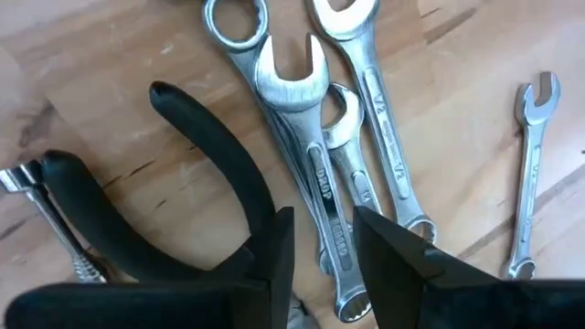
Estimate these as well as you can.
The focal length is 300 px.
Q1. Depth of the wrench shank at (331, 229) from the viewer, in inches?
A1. 4.8 in.

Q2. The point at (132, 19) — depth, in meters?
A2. 0.080 m.

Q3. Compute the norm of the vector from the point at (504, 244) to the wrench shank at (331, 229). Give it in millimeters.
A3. 129 mm.

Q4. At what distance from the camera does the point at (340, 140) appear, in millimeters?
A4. 115 mm.

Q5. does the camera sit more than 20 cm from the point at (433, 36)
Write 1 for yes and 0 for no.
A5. 0

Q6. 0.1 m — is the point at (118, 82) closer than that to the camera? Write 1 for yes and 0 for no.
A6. 1

